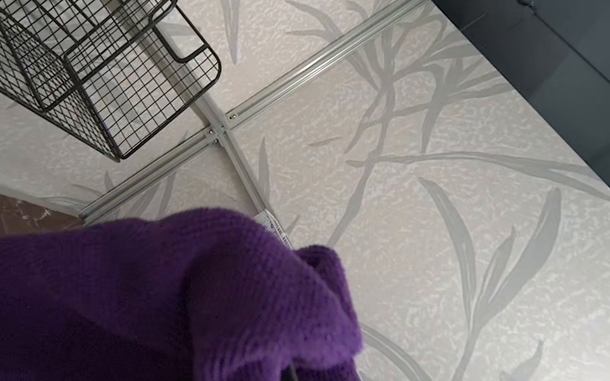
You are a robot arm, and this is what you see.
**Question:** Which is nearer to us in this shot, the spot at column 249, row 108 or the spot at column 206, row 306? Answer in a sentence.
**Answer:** Between the spot at column 249, row 108 and the spot at column 206, row 306, the one more in the foreground is the spot at column 206, row 306.

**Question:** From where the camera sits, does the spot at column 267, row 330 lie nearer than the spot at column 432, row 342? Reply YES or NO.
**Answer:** YES

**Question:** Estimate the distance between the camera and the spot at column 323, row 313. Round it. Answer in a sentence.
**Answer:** The distance between the lens and the spot at column 323, row 313 is 0.08 meters.

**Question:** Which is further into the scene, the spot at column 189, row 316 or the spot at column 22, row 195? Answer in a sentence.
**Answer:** For the spot at column 189, row 316 versus the spot at column 22, row 195, the deeper object is the spot at column 22, row 195.

